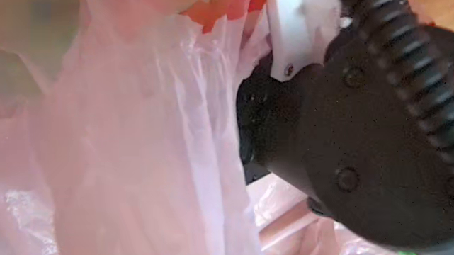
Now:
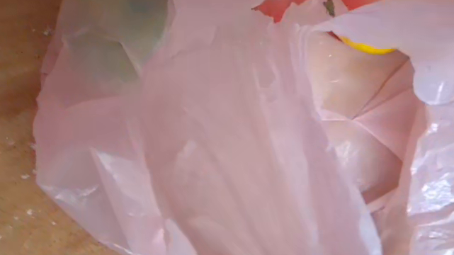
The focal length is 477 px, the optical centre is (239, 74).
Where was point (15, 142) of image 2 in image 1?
out of view
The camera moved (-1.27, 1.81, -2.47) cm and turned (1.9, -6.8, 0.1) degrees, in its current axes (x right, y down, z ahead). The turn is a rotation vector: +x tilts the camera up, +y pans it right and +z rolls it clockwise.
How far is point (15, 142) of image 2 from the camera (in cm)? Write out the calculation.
Same point in image 1: out of view, so can't triangulate
Estimated depth ~ 30.4 cm
